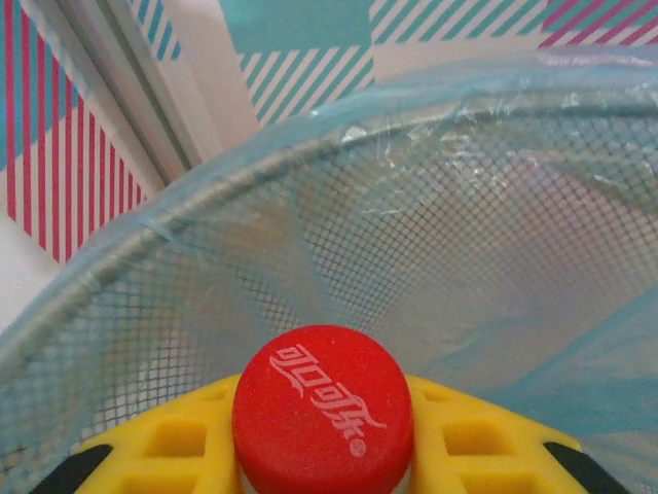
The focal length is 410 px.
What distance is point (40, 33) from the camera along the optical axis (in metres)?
0.230

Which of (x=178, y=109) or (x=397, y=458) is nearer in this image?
(x=397, y=458)

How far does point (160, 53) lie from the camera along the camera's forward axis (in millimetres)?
267

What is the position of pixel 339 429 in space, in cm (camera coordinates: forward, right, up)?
(6.3, 0.3, -2.8)

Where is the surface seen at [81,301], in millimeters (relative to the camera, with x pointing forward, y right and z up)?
(112, -67, -15)

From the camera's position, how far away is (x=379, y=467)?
6.1 centimetres

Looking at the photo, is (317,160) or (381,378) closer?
(381,378)

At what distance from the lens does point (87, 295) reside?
0.113 meters

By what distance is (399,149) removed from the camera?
124 millimetres

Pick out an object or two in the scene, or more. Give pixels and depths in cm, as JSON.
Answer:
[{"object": "red-capped plastic bottle", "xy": [321, 402], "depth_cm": 6.6}]

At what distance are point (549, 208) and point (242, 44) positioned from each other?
0.670ft

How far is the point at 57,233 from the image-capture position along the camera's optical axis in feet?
0.822

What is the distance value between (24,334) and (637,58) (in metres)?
0.279

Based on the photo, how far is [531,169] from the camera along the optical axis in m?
0.129

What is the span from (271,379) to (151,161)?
0.918 ft

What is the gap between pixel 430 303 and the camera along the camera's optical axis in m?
0.171

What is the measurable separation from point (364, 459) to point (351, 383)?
0.012m

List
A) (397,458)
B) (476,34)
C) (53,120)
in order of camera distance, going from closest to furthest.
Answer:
1. (397,458)
2. (476,34)
3. (53,120)
